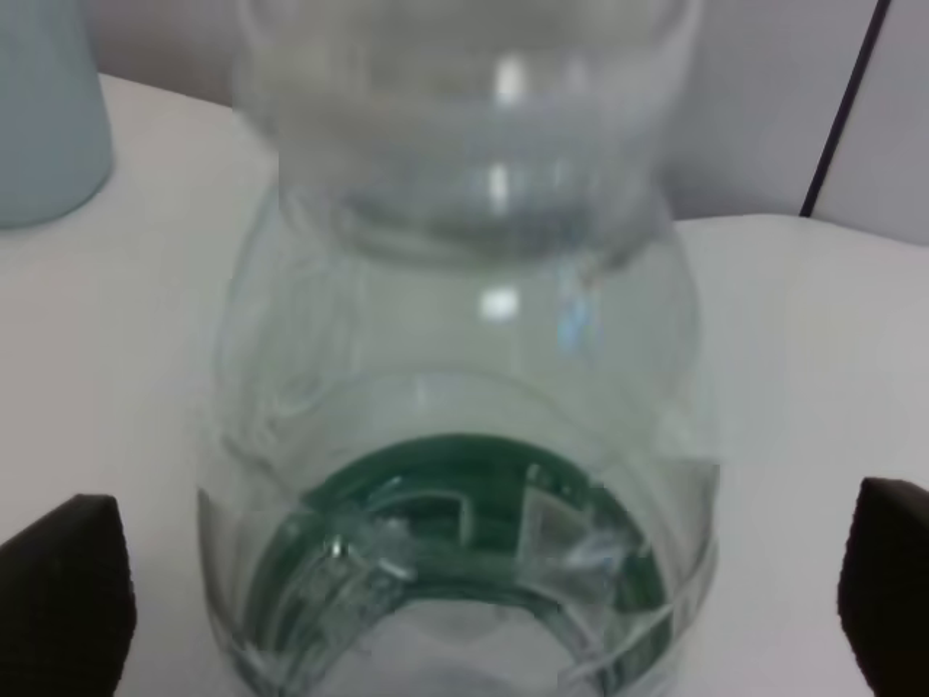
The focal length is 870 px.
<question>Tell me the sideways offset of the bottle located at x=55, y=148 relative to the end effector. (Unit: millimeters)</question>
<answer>Taken left-right from the claw, the bottle located at x=55, y=148 is located 141 millimeters to the left.</answer>
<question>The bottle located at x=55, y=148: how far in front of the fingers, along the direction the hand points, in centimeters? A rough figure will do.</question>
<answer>The approach-axis offset between the TCP and the bottle located at x=55, y=148 is 20 centimeters.</answer>
